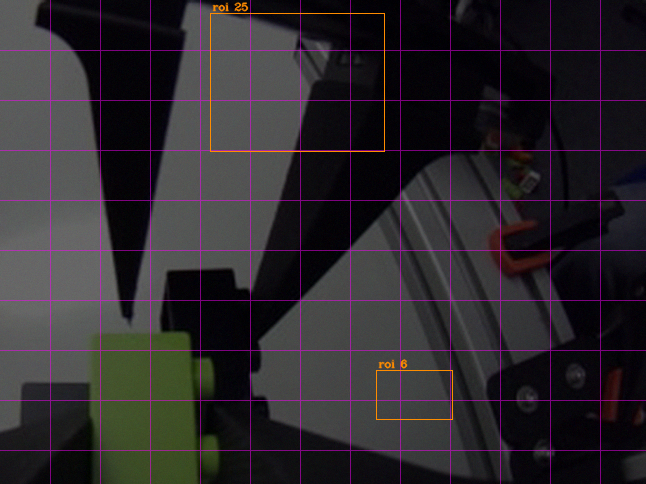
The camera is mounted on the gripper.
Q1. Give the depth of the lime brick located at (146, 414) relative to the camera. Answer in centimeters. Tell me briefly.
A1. The distance from the camera to the lime brick located at (146, 414) is 9.9 centimetres.

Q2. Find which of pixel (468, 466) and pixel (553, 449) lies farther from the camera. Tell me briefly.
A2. In this photo, of pixel (468, 466) and pixel (553, 449), the more distant one is pixel (468, 466).

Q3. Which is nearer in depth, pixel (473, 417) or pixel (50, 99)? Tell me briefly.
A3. Comparing how far pixel (473, 417) and pixel (50, 99) are from the camera, the nearer is pixel (473, 417).

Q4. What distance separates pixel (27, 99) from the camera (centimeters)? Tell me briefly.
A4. The z-distance from the camera to pixel (27, 99) is 33.4 centimetres.

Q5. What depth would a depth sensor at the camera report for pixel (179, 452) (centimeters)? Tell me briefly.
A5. In camera coordinates, pixel (179, 452) has a depth of 9.6 centimetres.

